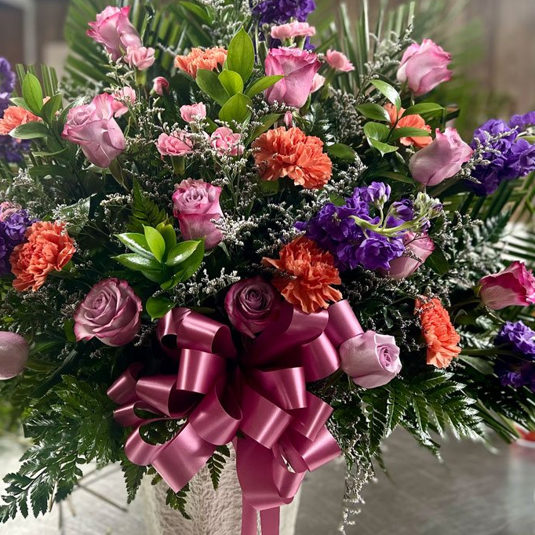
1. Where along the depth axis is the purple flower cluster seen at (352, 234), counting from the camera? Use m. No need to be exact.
0.72 metres
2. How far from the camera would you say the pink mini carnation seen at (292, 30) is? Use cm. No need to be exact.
84 centimetres
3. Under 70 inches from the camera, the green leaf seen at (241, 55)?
yes
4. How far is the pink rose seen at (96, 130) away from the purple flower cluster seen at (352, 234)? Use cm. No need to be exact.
23 centimetres
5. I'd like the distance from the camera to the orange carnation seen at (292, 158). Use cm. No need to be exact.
75 centimetres
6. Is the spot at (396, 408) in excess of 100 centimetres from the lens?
no
